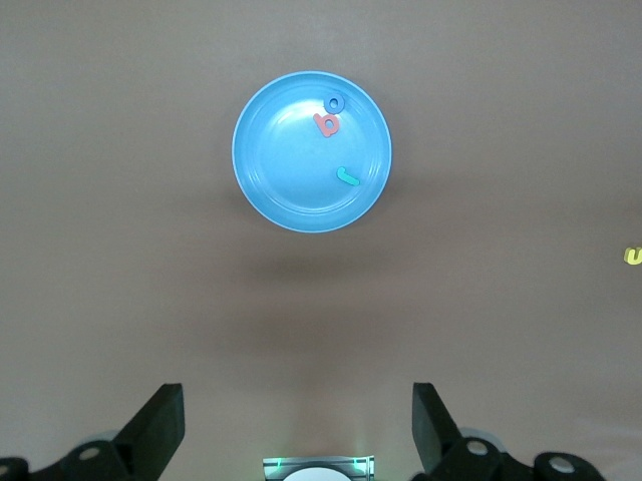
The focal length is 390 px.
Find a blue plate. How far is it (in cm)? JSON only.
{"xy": [311, 165], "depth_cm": 50.6}
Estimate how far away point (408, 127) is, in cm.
49.6
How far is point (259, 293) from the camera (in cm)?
56.8
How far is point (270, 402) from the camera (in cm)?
63.2
